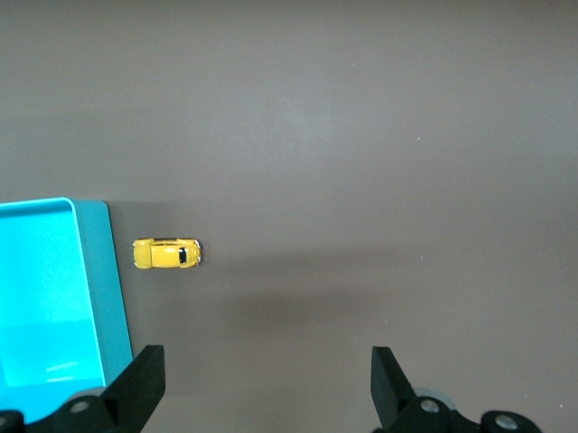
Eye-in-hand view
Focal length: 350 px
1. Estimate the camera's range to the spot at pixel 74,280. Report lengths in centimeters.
56.2 centimeters
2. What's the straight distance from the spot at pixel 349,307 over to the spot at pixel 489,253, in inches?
9.4 inches
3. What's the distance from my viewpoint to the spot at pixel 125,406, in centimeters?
11.6 centimeters
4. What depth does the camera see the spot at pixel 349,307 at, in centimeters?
57.0 centimeters
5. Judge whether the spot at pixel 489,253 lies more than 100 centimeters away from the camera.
no
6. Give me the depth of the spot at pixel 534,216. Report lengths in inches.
21.6 inches
